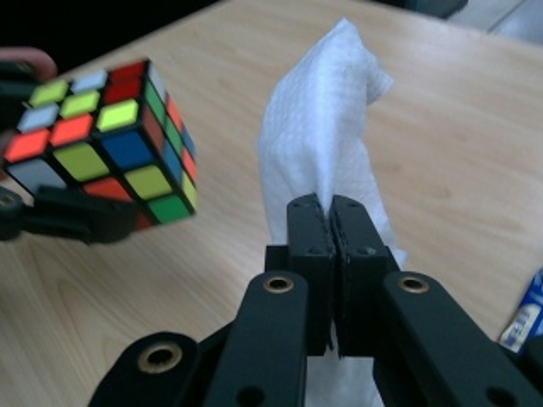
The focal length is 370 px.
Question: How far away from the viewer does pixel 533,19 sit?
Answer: 159.9 centimetres

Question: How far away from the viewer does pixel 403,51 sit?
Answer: 39.3 centimetres

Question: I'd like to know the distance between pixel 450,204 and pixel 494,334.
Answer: 9.3 centimetres

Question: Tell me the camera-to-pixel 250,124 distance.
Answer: 33.6 centimetres

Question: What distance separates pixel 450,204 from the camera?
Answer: 25.2 centimetres

